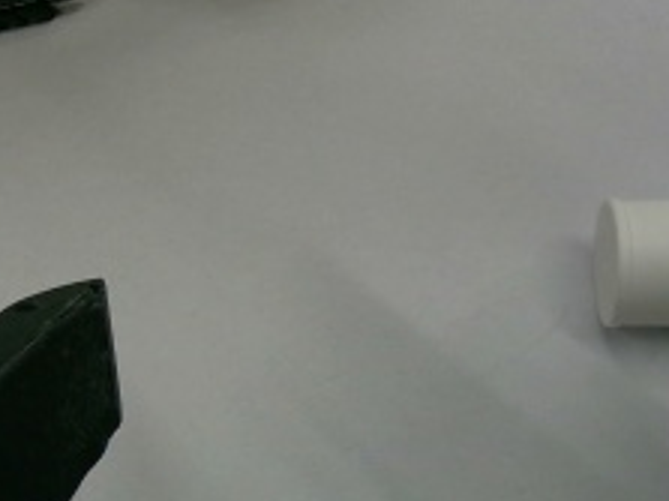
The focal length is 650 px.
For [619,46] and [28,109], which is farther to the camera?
[28,109]

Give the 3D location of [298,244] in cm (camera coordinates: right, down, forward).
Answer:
(-0.8, -0.1, 15.5)

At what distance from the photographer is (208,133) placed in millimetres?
180

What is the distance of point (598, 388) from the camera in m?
0.123

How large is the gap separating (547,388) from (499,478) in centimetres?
2.0

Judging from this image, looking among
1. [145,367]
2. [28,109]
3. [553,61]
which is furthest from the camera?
[28,109]

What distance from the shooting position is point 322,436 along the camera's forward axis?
0.130 metres

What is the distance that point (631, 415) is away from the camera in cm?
11.9

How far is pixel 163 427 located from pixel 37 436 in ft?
0.220

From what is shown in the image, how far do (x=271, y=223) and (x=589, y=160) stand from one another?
7.7 cm

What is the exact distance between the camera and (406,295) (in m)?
0.142

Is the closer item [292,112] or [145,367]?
[145,367]

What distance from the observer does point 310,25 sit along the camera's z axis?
7.69 inches

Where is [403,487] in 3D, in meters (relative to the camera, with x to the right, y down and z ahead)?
(0.013, 0.045, 0.122)

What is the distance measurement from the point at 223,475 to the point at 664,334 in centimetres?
9.2

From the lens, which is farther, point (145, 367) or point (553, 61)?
point (553, 61)

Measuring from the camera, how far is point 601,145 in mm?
152

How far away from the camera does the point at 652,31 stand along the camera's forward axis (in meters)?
0.167

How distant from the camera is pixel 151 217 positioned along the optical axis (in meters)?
0.169

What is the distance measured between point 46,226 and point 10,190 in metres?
0.020

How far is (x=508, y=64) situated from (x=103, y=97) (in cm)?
11.7

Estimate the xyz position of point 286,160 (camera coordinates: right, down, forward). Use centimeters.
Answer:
(-1.2, -2.3, 17.0)

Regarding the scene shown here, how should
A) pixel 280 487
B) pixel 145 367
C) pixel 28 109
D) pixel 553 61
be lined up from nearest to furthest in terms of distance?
pixel 280 487, pixel 145 367, pixel 553 61, pixel 28 109
